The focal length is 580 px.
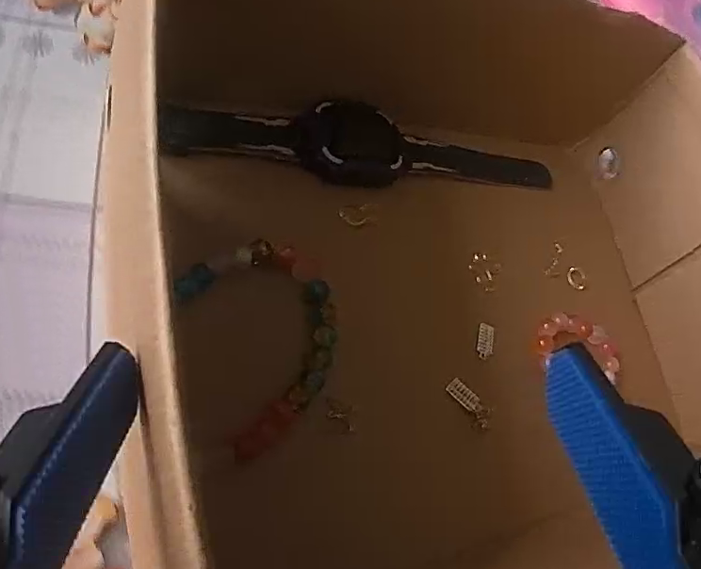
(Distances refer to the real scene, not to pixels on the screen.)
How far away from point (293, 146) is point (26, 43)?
0.139 meters

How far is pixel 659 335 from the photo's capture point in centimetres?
31.3

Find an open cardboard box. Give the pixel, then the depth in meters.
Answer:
[414,3], 0.223 meters

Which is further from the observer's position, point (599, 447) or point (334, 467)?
point (334, 467)

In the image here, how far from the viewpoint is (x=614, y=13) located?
24.9 cm

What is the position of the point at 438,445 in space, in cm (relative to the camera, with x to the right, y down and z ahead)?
(3.7, 6.8, 23.7)

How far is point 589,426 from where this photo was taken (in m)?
0.098

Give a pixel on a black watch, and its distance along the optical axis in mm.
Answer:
(352, 144), 257 mm

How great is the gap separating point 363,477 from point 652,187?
0.235 metres

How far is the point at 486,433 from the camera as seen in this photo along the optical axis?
0.819 ft

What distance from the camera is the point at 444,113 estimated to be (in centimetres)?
29.2

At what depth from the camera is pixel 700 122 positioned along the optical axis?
0.906 ft

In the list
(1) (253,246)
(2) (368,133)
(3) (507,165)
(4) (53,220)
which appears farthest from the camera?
(3) (507,165)

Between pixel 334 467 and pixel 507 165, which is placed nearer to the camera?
pixel 334 467

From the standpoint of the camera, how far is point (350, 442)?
221 millimetres

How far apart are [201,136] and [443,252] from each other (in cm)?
12.5

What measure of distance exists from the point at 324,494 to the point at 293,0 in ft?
0.630

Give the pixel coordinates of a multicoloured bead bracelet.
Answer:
[317, 355]

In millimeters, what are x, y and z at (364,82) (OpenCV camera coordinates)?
(7, -94, 261)

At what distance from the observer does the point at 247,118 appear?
0.253 meters
